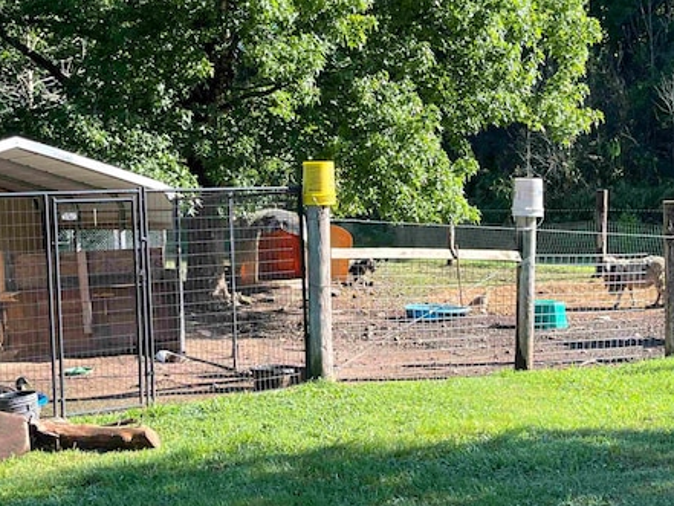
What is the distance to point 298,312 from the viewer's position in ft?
50.6

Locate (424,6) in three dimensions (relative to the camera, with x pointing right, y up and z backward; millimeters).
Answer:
(1446, 4086, -16140)

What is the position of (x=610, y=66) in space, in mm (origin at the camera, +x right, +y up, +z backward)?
(12883, 8785, -45909)

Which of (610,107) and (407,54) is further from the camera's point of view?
(610,107)

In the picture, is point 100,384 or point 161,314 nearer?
point 100,384

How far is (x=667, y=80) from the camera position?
41.3 metres

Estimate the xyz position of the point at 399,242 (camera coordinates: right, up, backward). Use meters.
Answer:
(2.05, 0.35, -31.96)

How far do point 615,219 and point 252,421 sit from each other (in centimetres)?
3163

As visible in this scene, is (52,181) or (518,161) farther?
(518,161)

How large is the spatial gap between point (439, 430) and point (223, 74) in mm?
10463

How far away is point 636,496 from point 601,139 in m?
39.5

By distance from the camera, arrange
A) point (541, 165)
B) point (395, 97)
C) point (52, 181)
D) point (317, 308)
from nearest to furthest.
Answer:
point (317, 308) < point (52, 181) < point (395, 97) < point (541, 165)

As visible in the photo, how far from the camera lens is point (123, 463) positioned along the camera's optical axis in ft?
21.2

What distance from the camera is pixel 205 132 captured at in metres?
15.4

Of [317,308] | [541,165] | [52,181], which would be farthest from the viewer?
[541,165]

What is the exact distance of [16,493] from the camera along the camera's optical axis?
230 inches

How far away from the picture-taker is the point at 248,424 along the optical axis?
301 inches

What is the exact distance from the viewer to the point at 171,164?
45.2 feet

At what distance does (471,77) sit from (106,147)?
6636 mm

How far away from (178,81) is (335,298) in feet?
14.7

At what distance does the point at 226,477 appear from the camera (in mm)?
5998

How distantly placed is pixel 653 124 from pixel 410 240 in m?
18.3

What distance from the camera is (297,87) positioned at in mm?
14459
